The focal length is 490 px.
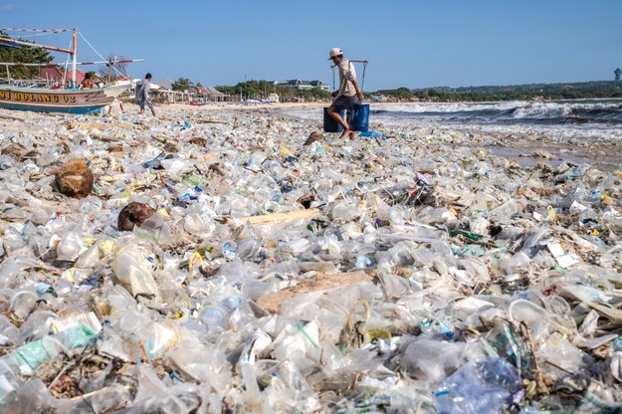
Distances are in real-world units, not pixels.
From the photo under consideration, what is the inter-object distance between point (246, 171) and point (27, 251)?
9.68 ft

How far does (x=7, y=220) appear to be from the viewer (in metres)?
3.77

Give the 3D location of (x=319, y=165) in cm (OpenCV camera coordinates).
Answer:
(12, -53, 635)

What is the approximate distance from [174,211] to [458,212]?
7.63 ft

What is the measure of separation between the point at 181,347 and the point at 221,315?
382 mm

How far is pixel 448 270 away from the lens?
2.69 metres

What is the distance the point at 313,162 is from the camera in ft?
21.6

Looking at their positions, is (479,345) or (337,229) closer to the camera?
(479,345)

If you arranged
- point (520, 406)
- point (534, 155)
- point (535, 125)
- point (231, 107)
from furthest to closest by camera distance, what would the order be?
point (231, 107) → point (535, 125) → point (534, 155) → point (520, 406)

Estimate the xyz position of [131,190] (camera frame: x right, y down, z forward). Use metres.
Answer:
(-1.74, -0.16, 4.81)

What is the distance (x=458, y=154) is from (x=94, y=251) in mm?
6506

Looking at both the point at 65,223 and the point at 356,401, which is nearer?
the point at 356,401

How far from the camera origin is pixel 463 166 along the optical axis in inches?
272

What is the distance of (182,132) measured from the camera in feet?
31.8

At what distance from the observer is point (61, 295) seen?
2531 mm

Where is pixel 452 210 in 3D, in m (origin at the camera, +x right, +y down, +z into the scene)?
(1.15, 0.03, 4.03)

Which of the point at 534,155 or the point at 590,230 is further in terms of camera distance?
the point at 534,155

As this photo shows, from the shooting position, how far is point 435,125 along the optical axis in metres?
18.4

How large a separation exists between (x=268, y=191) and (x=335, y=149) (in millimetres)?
2876

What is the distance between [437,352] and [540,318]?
504 millimetres

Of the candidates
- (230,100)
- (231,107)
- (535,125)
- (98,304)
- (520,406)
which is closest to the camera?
(520,406)

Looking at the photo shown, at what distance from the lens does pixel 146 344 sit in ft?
5.93

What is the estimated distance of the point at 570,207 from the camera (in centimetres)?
423
